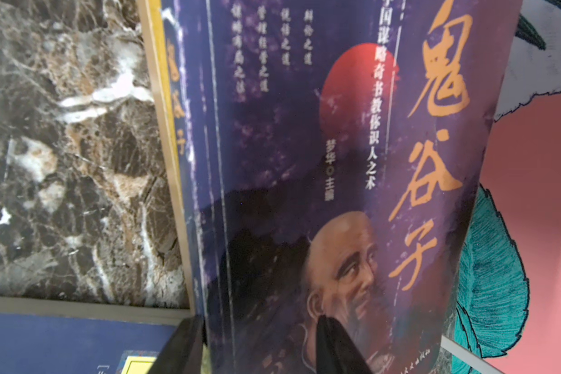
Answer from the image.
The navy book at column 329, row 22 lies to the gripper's right.
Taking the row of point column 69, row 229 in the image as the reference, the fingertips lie below it.
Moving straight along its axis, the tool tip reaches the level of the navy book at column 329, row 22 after 4 centimeters.
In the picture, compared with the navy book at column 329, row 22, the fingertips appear lower.
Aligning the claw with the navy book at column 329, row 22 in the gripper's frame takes 2 centimeters to the right and 8 centimeters up.
